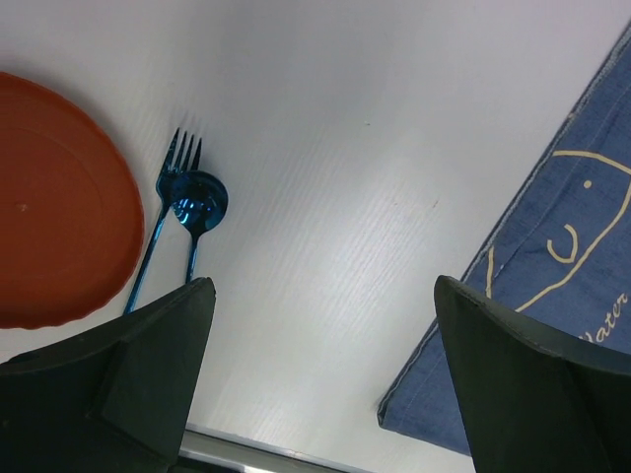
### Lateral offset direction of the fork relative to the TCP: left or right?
left

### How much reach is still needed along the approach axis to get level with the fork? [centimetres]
12.6

